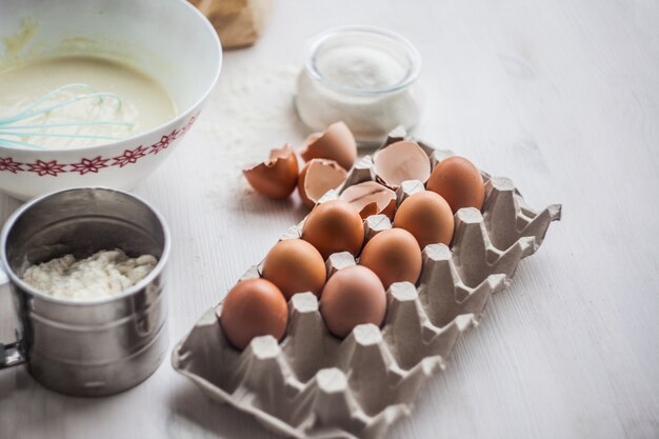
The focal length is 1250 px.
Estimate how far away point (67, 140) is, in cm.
90.6
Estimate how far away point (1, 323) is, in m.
0.848
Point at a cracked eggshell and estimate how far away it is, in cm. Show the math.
Pixel: (275, 174)
Edges: (255, 190), (296, 157)
Apparent span = √((296 − 255)² + (190 − 157)²) = 53 px
Actual span ≈ 4.0 cm
Distance from the camera = focal length × actual span / apparent span = 1250 × 4.0 / 53 = 94.3 cm
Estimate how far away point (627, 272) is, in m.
0.931
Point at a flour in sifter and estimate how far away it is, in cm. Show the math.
Pixel: (90, 275)
Edges: (23, 280), (155, 265)
Apparent span = √((155 − 23)² + (280 − 265)²) = 133 px
Actual span ≈ 8.6 cm
Distance from the camera = focal length × actual span / apparent span = 1250 × 8.6 / 133 = 80.8 cm
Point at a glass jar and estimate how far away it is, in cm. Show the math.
Pixel: (360, 82)
Edges: (298, 79), (417, 84)
Apparent span = √((417 − 298)² + (84 − 79)²) = 119 px
Actual span ≈ 9.7 cm
Distance from the camera = focal length × actual span / apparent span = 1250 × 9.7 / 119 = 101.9 cm
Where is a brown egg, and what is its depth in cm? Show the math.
Pixel: (353, 300)
Edges: (327, 327), (376, 276)
Apparent span = √((376 − 327)² + (327 − 276)²) = 71 px
Actual span ≈ 4.6 cm
Distance from the camera = focal length × actual span / apparent span = 1250 × 4.6 / 71 = 81.0 cm
